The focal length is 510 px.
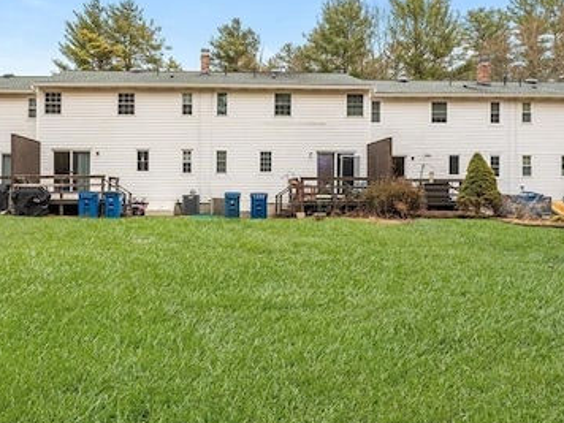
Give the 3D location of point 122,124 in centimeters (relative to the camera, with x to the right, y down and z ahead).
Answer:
(-641, -350, 1971)

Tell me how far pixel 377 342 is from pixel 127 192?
16200 millimetres

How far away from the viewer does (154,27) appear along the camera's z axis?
3428 centimetres

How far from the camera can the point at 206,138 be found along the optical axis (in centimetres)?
2025

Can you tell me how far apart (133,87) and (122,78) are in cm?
139

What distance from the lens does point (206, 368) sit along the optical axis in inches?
159

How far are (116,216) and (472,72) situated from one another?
90.2 ft

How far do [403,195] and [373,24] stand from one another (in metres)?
22.5

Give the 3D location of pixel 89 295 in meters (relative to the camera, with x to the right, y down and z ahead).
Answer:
(-2.23, 0.97, 5.72)

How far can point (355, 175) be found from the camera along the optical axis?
68.4 feet

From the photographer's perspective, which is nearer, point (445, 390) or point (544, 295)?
point (445, 390)

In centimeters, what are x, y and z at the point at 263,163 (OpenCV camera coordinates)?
(-80, -194, 2070)

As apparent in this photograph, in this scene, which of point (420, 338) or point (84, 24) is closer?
point (420, 338)

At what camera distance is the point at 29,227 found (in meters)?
11.8

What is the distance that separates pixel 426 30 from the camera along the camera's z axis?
34.6 m

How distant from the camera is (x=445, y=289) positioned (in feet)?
22.4

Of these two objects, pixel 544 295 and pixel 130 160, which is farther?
pixel 130 160

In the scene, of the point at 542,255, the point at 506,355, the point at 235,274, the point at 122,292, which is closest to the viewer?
the point at 506,355

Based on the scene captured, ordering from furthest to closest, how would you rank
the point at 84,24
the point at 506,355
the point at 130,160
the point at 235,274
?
the point at 84,24 > the point at 130,160 > the point at 235,274 > the point at 506,355

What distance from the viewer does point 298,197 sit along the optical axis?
716 inches

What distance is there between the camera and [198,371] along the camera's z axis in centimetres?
397

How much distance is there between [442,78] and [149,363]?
109 ft

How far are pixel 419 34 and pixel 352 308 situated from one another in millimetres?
32526
